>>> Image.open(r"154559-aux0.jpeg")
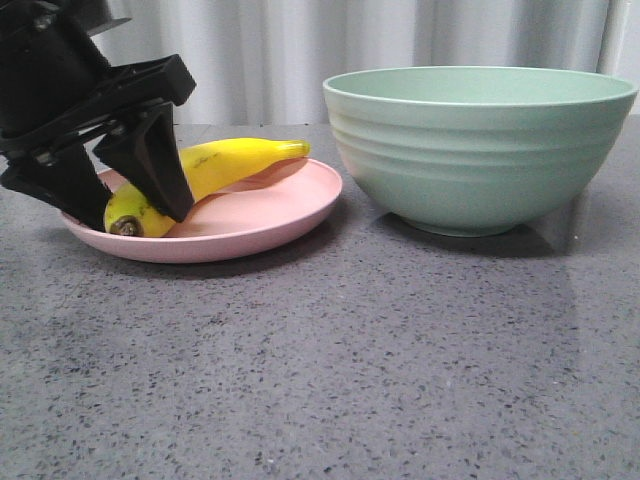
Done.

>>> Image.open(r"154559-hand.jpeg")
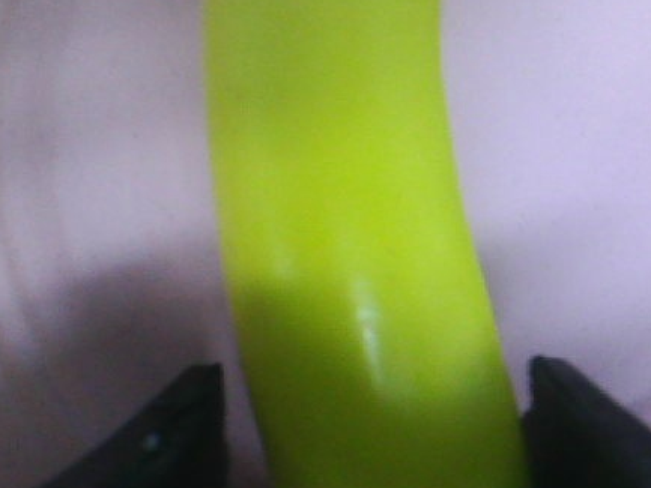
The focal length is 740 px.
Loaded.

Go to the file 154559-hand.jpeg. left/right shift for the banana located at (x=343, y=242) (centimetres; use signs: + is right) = -0.3
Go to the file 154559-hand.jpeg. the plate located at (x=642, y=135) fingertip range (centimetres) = 8.6
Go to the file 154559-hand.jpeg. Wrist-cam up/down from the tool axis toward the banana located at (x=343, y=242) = up
